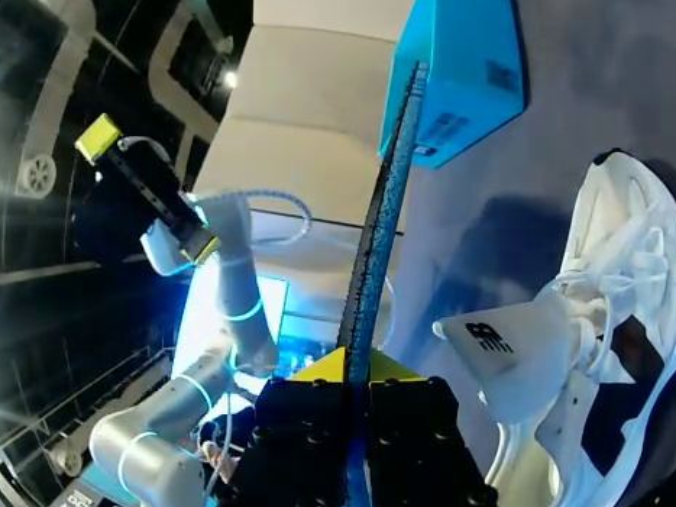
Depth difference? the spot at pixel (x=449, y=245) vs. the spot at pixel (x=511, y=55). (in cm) around 23 cm
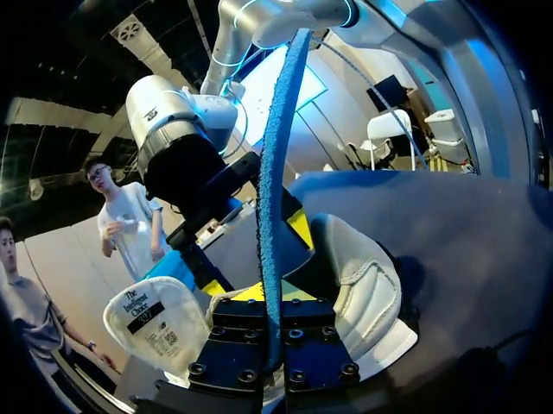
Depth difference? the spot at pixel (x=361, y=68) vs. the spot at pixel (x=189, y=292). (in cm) around 176 cm
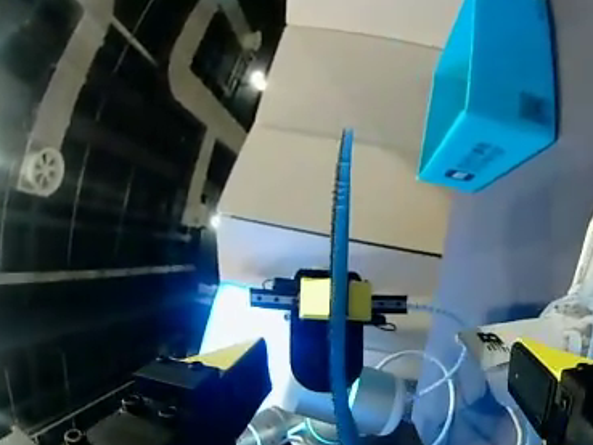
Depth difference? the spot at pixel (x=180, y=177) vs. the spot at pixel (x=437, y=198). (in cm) around 359 cm
